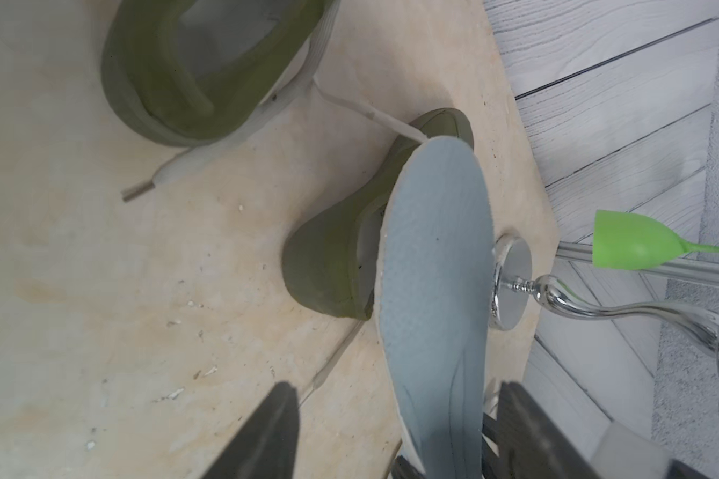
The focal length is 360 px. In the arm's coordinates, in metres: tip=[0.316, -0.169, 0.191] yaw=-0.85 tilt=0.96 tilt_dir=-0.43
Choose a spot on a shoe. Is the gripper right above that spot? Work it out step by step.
Shoe: pixel (330, 250)
Where the gripper would land: (134, 258)
Error right in the image ~ 0.093 m
Error up in the image ~ -0.006 m, ignoring height (the point only appears above the landing spot because of the viewpoint)
Image right, in the arm's axes = (cos(yaw), sin(yaw)) = (cos(-0.85), sin(-0.85)) = (0.660, -0.751)
Image up, in the arm's axes = (-sin(yaw), cos(yaw)) = (0.751, 0.660)
Move = error right * image right + error up * image up = 0.093 * (0.660, -0.751) + (-0.006) * (0.751, 0.660) = (0.057, -0.074) m
New position = tip + move = (0.316, -0.169) + (0.057, -0.074) = (0.373, -0.243) m
Distance to move = sqrt(0.057**2 + (-0.074)**2) = 0.093 m
Lined up (within 0.02 m)? 0.093 >= 0.02, so no
